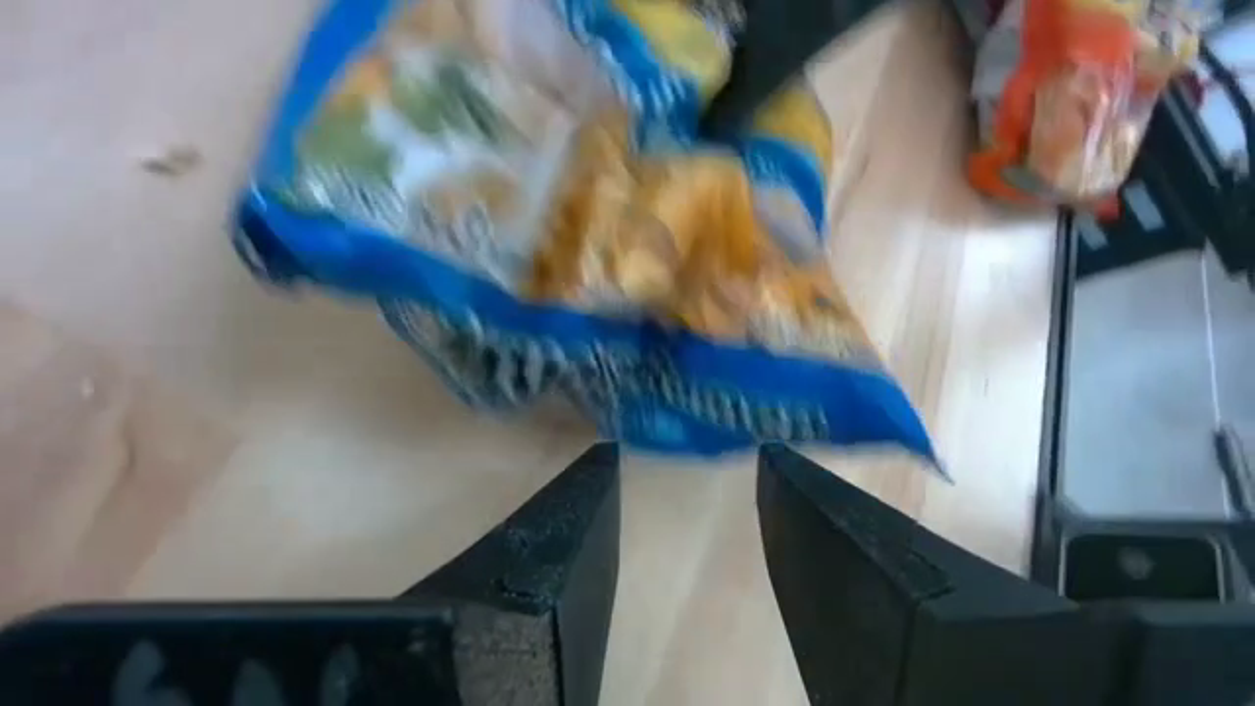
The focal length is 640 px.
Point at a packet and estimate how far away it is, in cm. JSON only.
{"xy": [495, 189], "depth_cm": 9.7}
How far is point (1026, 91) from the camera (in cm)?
25.8
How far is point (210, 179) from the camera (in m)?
0.10
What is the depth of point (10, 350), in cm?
8.5
